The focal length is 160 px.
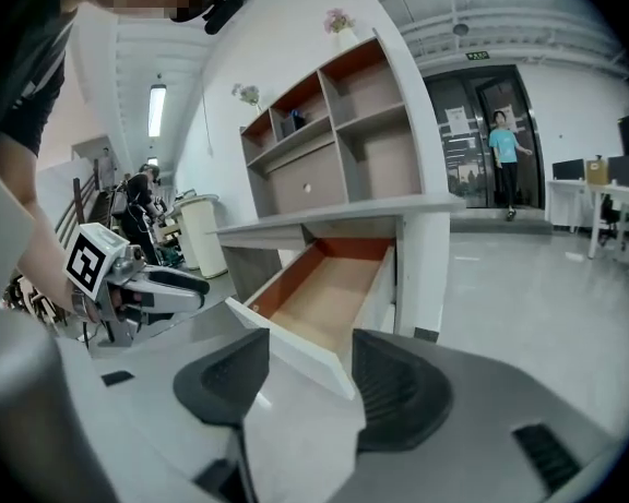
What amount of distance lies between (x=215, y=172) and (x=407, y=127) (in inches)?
62.91

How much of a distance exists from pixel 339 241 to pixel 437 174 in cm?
38.8

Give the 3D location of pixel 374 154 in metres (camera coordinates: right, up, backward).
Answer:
(0.196, 0.315, -0.479)

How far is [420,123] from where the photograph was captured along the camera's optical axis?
36.6 cm

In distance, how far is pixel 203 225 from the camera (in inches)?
43.45

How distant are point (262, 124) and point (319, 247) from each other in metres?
0.71

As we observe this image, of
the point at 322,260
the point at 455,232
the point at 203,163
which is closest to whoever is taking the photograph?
the point at 322,260

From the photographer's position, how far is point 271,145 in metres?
0.72

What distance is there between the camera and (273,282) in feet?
0.83

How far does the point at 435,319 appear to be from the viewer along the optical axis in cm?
53.1

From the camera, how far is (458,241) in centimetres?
164.7

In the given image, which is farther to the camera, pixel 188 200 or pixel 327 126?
pixel 188 200

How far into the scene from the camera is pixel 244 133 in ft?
2.26

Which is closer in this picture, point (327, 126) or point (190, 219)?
point (327, 126)

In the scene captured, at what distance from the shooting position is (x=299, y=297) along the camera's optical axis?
0.27m

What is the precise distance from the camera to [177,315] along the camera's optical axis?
0.72 m

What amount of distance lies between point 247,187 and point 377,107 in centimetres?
92.9

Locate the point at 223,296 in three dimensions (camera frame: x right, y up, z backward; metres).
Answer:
(-0.524, -0.260, -0.858)

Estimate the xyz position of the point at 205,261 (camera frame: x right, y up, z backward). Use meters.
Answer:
(-0.855, -0.078, -1.153)

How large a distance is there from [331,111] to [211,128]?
1.46 metres

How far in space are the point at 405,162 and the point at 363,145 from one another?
0.15m

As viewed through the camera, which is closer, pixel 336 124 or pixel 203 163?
pixel 336 124

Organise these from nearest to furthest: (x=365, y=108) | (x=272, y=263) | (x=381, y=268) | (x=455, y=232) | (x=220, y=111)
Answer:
(x=381, y=268), (x=365, y=108), (x=272, y=263), (x=220, y=111), (x=455, y=232)
